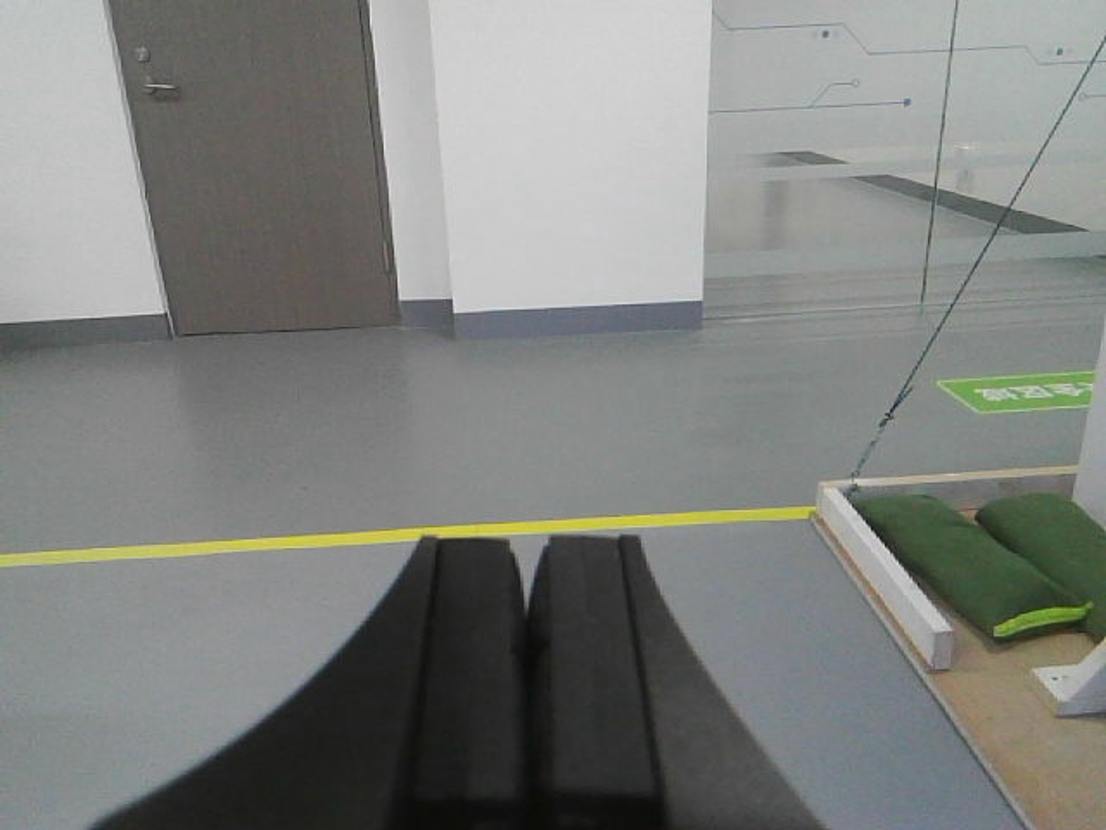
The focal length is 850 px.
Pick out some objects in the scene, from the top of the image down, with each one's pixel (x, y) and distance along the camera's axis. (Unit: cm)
- gray door: [256, 135], 324.9 cm
- wooden board: [965, 490], 187.5 cm
- green sandbag: [1051, 531], 165.0 cm
- green sandbag: [999, 592], 148.1 cm
- wooden board: [902, 606], 151.2 cm

